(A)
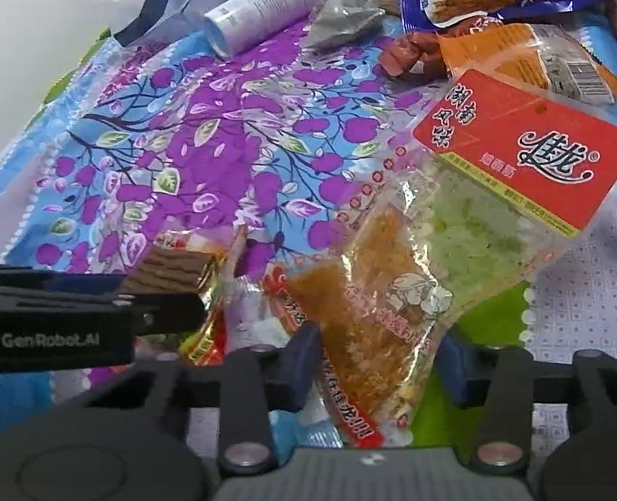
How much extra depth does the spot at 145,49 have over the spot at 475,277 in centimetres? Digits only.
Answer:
35.6
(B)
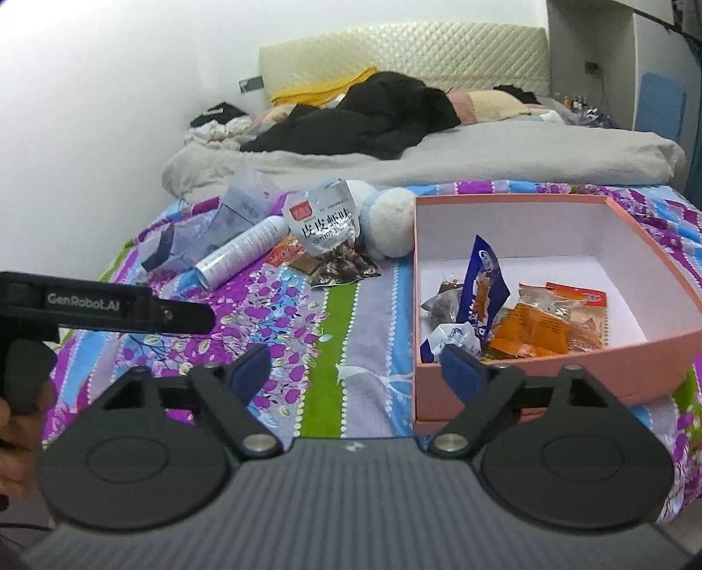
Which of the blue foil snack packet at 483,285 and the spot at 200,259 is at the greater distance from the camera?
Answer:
spot at 200,259
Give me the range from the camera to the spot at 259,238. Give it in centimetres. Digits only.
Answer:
60.1
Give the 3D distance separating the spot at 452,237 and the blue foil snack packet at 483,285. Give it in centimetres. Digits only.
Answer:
19.8
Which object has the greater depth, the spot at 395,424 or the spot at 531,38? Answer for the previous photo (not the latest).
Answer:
spot at 531,38
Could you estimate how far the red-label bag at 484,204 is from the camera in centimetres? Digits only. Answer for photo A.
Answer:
13.6
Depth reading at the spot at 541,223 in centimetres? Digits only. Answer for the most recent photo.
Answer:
45.5
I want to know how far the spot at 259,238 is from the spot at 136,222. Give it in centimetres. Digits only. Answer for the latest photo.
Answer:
116.2
